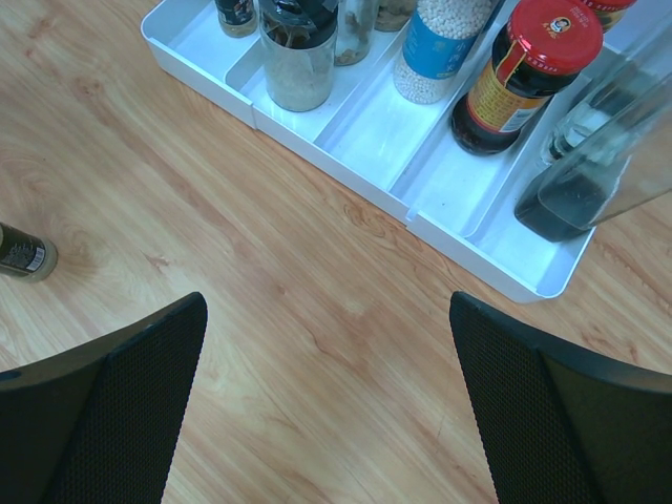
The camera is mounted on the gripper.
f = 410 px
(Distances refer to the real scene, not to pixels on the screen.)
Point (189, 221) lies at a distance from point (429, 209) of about 8.8 inches.
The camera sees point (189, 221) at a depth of 14.5 inches.
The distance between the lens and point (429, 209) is 15.1 inches.
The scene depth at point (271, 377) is 13.4 inches.
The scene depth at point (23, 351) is 13.0 inches.
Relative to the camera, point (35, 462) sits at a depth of 2.5 inches.
